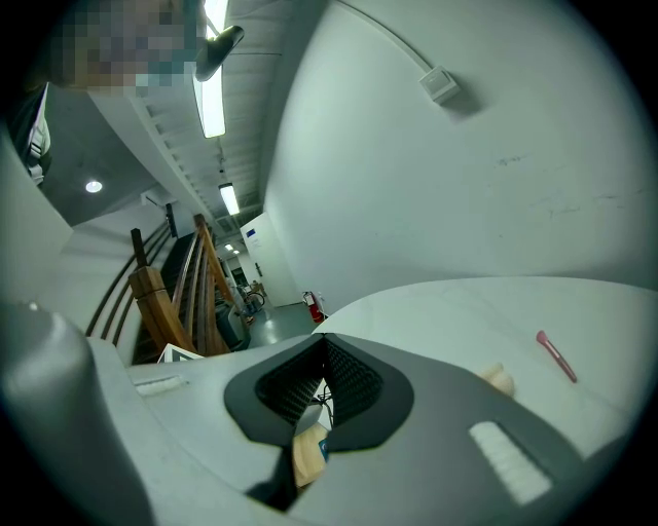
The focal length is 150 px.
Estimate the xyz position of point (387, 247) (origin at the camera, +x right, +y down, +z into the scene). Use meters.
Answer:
(0.284, -0.059, 0.703)

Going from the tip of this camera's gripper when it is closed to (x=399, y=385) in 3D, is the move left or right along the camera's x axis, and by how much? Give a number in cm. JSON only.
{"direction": "right", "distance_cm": 3.5}

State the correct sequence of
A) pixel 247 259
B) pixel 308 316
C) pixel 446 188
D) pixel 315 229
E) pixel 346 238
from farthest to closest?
pixel 247 259 > pixel 308 316 > pixel 315 229 > pixel 346 238 > pixel 446 188

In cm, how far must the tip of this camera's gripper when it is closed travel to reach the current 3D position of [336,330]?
40.7

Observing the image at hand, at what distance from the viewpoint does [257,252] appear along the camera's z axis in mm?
3164

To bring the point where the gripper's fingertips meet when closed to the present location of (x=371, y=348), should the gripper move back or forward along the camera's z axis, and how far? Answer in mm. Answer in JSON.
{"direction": "back", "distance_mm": 28}

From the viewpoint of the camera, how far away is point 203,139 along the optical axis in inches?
46.18

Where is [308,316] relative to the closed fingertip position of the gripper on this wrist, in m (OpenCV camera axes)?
(-0.279, 0.870, 2.295)

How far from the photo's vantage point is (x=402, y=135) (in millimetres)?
419

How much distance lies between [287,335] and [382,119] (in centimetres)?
241.4

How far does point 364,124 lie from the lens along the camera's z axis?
20.25 inches

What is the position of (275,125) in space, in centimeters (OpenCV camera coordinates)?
(-49.8, -129.3, 118.3)

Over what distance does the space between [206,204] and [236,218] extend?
0.971m

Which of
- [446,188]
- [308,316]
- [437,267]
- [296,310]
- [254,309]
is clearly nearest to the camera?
[446,188]

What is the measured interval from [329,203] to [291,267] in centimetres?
195.8

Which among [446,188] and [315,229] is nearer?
[446,188]

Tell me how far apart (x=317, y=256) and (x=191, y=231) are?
166.75 inches

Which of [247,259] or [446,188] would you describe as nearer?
[446,188]

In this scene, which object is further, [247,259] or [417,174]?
[247,259]

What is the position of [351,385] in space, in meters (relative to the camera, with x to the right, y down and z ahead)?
(0.013, 0.069, 0.070)

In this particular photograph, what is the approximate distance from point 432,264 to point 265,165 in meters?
2.250

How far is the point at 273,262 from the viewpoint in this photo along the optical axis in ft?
10.104

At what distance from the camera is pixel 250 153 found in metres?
1.807

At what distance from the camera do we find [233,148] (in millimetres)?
1565

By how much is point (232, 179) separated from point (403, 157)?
106.91 inches

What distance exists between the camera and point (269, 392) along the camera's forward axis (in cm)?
5.4

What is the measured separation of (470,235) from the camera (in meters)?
0.374
